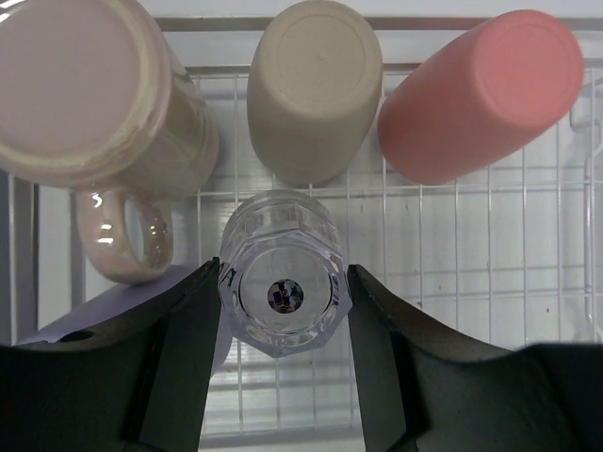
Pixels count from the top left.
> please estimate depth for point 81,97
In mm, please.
around 136 mm
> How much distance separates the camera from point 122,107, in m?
around 0.138 m
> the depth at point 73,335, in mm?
around 77 mm
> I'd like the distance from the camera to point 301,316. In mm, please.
around 143 mm
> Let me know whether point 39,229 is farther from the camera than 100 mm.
yes
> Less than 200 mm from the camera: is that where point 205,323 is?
yes
